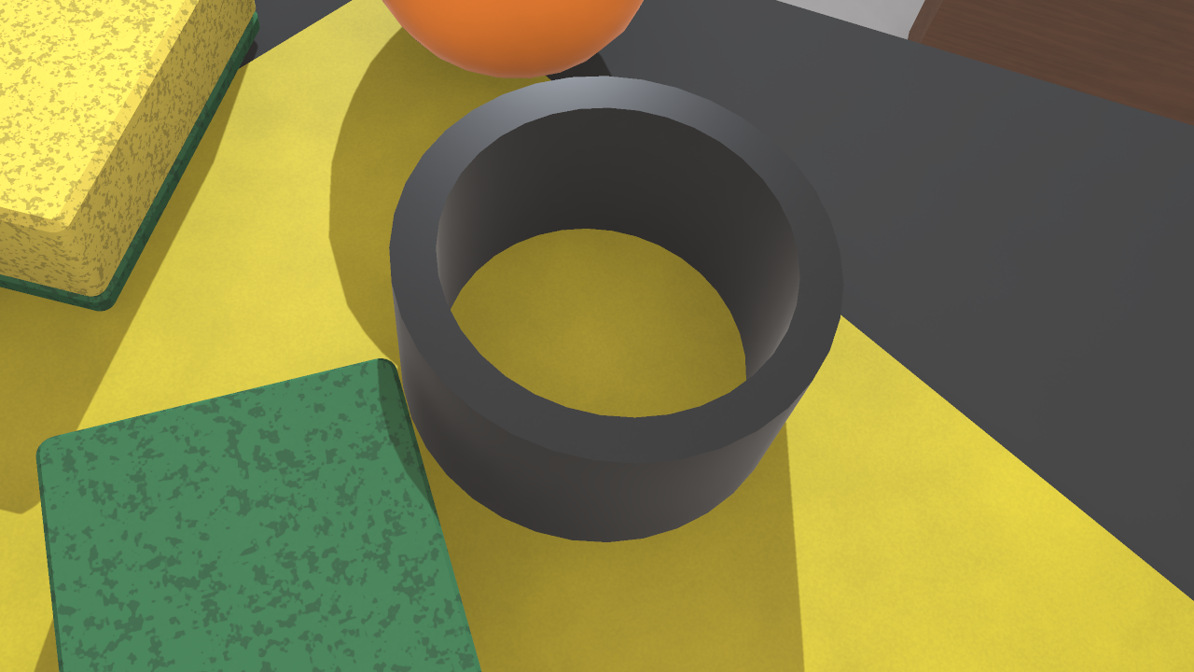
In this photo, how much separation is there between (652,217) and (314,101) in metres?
0.099

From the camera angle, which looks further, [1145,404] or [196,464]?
[1145,404]

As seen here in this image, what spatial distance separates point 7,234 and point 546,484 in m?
0.128

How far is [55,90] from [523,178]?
107mm

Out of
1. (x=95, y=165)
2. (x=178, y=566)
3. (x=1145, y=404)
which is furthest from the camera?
(x=1145, y=404)

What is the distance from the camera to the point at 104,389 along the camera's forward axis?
0.797 ft

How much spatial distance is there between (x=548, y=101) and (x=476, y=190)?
0.084 feet

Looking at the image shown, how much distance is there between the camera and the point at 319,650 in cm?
18.8

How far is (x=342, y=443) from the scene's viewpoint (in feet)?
0.678

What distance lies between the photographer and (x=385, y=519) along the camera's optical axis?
200 millimetres

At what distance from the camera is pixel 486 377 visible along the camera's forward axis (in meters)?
0.202

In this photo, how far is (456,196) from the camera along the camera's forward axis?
0.228m

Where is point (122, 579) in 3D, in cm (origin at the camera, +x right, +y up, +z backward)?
(-8.5, -4.4, -19.0)

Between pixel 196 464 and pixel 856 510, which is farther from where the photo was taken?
pixel 856 510

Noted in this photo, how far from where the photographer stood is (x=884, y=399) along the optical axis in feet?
0.869

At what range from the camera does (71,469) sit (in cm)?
19.8

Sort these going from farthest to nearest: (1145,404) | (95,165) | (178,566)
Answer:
(1145,404) → (95,165) → (178,566)

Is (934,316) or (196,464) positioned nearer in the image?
(196,464)

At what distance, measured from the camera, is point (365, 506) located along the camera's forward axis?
0.201 metres

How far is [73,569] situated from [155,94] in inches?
4.49

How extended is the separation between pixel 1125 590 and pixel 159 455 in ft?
0.706

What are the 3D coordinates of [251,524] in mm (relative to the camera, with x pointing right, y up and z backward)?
(-64, -35, -197)

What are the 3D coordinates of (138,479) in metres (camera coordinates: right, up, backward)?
(-0.086, -0.027, -0.199)
